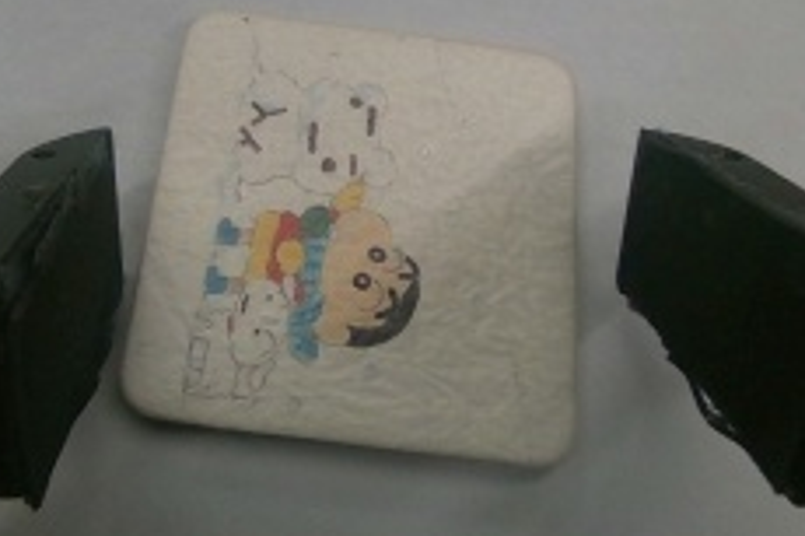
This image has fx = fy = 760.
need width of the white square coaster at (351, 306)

Best guess: 0.056 m.

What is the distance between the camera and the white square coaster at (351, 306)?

0.098 m or so.

